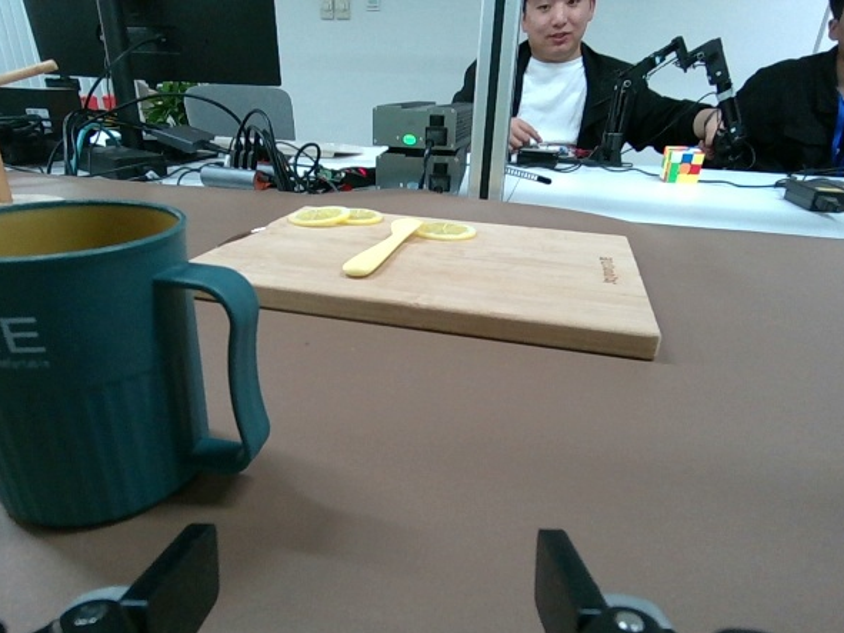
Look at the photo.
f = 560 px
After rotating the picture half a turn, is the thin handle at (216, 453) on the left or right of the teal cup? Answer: left
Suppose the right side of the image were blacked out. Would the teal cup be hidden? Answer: no
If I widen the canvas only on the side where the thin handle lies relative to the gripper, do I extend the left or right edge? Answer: left
